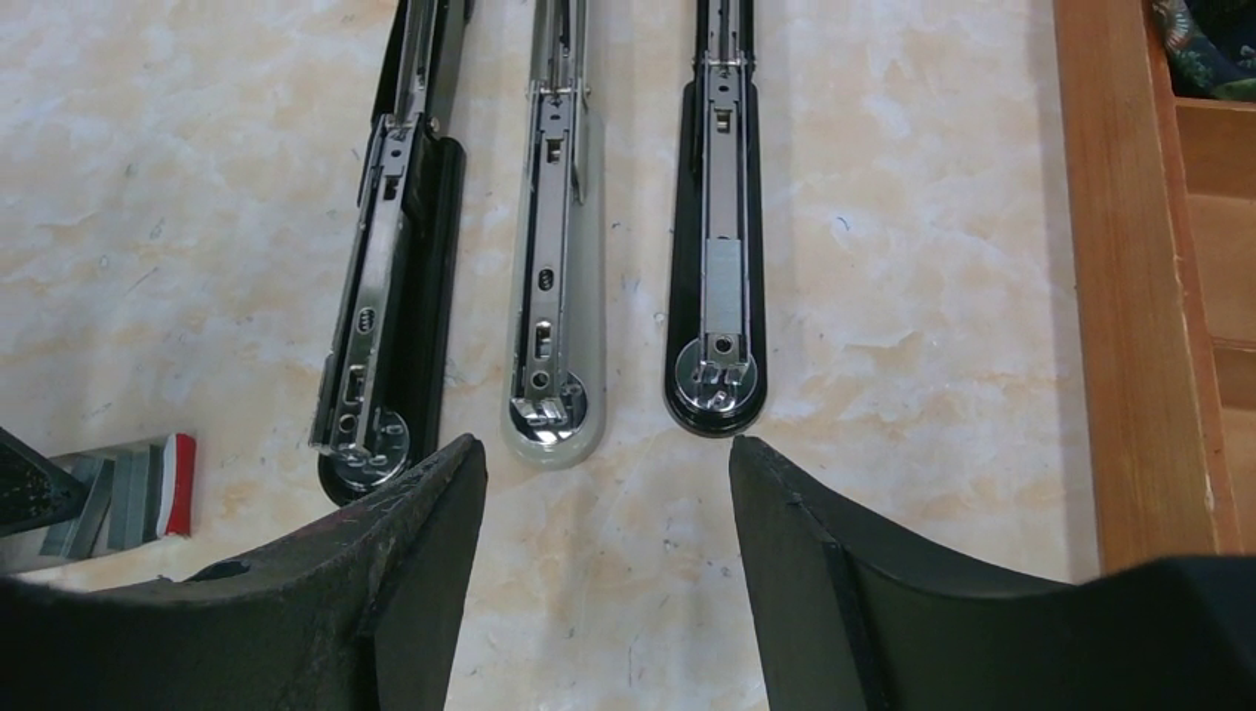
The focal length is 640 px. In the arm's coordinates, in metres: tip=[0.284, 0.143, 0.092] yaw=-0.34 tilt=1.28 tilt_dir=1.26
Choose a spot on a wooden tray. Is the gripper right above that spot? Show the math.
Wooden tray: pixel (1161, 148)
Spot straight below the gripper: (634, 510)
Error right in the picture ≈ 0.170 m
Error up in the picture ≈ 0.101 m
Picture right, in the arm's axes = (cos(yaw), sin(yaw)) = (cos(-0.34), sin(-0.34)) = (0.943, -0.333)
Picture up, in the arm's axes = (-sin(yaw), cos(yaw)) = (0.333, 0.943)
Move = error right · picture right + error up · picture up = 0.170 · (0.943, -0.333) + 0.101 · (0.333, 0.943) = (0.194, 0.039) m
Goal = tip + move = (0.284, 0.143) + (0.194, 0.039) = (0.478, 0.182) m
Length of the move = √(0.194² + 0.039²) = 0.198 m
Lined up (within 0.02 m)? 0.198 ≥ 0.02, so no
